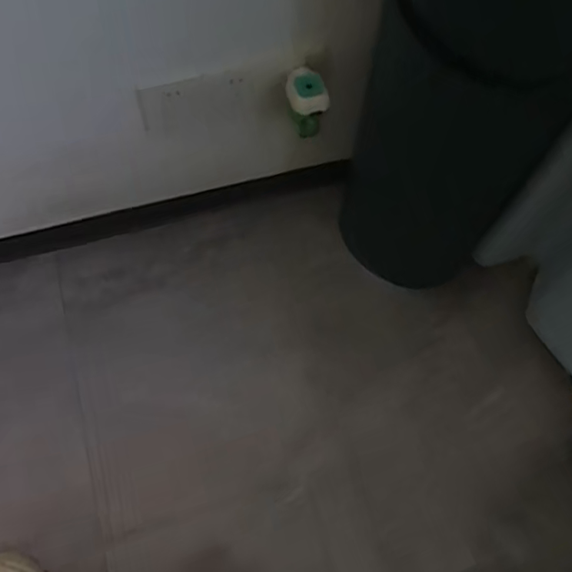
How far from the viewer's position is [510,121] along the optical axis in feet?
2.745

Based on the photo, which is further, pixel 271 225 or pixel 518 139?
pixel 271 225

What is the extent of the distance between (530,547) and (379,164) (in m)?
0.598

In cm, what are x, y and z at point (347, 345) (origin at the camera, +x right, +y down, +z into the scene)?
(9.8, 9.5, 93.5)

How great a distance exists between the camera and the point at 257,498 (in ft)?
2.776

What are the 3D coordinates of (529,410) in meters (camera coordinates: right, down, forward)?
(0.373, 0.191, 0.893)

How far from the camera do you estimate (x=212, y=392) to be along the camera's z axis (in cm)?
87.8

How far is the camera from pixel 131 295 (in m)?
0.899

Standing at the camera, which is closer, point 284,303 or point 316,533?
point 316,533

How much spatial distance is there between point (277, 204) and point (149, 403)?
0.375m

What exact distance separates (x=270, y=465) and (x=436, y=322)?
34.8cm

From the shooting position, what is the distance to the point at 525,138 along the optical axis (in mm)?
840

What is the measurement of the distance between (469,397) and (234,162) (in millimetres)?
528

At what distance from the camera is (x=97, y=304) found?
3.002 ft

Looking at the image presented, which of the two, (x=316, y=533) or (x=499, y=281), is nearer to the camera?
(x=316, y=533)

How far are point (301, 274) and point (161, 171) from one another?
270 millimetres

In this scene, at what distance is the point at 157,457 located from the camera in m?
0.845

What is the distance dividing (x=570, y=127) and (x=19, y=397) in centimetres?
83.1

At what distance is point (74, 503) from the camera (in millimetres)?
815

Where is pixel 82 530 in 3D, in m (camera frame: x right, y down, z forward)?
(-0.281, 0.337, 0.806)

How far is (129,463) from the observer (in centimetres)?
83.8
